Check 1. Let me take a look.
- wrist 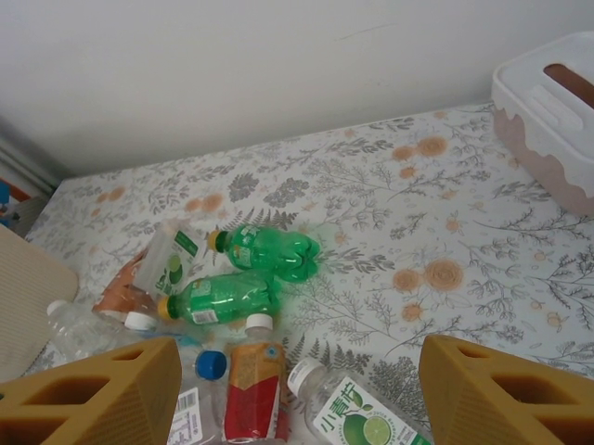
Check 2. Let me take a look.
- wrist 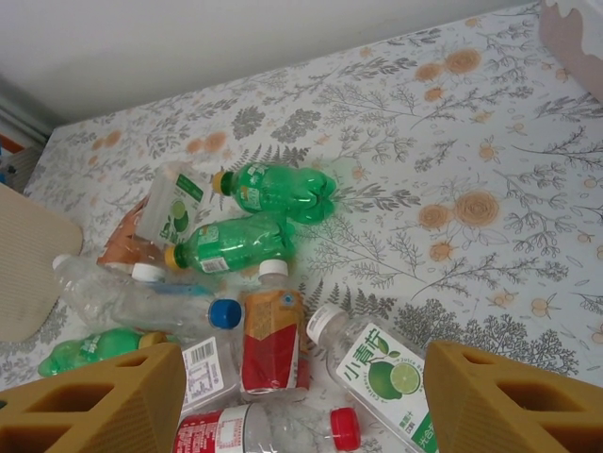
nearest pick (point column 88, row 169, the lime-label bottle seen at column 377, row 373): the lime-label bottle seen at column 377, row 373
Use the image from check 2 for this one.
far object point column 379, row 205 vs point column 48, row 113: point column 48, row 113
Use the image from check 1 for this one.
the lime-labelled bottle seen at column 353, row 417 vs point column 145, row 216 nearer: the lime-labelled bottle seen at column 353, row 417
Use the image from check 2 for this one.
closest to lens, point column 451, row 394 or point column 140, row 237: point column 451, row 394
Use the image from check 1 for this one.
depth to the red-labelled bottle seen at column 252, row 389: 348 mm
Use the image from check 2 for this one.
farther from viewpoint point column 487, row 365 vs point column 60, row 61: point column 60, row 61
